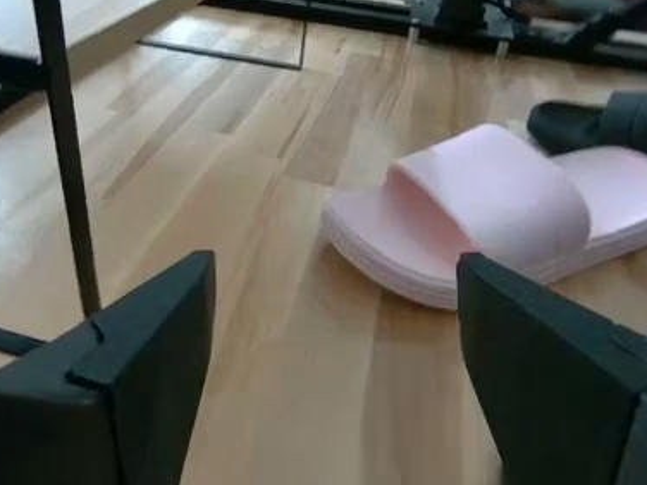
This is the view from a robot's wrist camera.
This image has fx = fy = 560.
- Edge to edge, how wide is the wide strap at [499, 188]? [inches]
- Around 3.8 inches, I'd say.
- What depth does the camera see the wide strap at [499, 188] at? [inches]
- It's about 12.0 inches away.
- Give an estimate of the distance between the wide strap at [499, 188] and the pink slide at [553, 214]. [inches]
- Roughly 1.2 inches in a straight line.
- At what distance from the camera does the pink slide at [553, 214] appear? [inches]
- It's 11.7 inches away.
